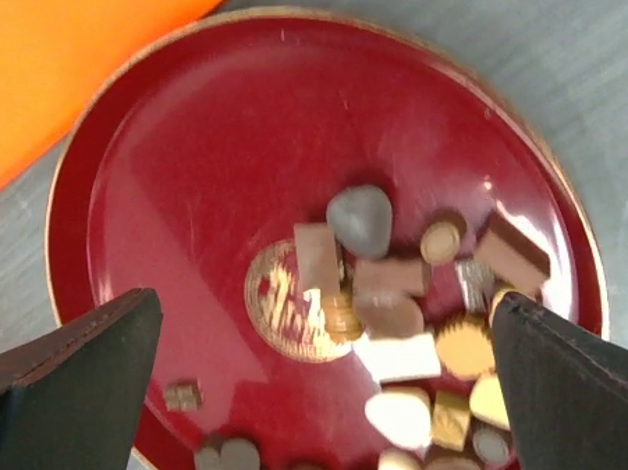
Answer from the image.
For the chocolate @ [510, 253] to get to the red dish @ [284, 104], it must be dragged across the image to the left.
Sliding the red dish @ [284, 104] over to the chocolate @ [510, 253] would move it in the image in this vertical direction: down.
